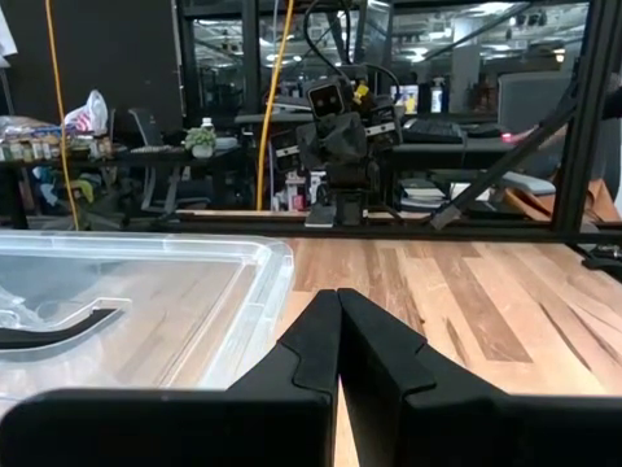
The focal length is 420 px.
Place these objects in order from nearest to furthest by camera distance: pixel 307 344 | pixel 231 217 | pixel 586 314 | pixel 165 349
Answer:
pixel 307 344 → pixel 165 349 → pixel 586 314 → pixel 231 217

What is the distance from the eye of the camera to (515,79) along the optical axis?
170.7cm

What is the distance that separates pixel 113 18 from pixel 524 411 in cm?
404.6

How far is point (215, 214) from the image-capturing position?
903mm

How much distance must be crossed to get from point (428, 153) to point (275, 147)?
0.592 metres

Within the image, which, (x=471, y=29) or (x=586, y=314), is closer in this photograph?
(x=586, y=314)

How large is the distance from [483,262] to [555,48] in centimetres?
352.2

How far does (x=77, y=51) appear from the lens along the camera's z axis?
3.355 meters

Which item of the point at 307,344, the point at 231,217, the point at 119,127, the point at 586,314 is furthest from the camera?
the point at 119,127

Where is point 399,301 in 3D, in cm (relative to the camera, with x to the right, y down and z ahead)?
(11.2, 8.7, 54.0)

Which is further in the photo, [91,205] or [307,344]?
[91,205]

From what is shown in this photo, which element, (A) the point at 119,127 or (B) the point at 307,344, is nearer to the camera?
(B) the point at 307,344

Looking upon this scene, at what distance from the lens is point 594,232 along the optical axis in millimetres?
726

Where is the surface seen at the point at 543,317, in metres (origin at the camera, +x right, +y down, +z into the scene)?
(0.270, 0.097, 0.499)

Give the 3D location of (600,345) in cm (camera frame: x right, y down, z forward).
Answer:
(29.8, 11.6, 44.3)

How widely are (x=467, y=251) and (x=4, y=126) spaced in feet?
8.794

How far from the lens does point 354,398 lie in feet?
0.288

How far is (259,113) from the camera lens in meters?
1.218

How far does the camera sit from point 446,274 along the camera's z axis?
61.9cm

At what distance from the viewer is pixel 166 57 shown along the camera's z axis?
3.389m

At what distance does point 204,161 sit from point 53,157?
0.818 metres

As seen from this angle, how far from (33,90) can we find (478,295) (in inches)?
162.34

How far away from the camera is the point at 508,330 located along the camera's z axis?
474 millimetres
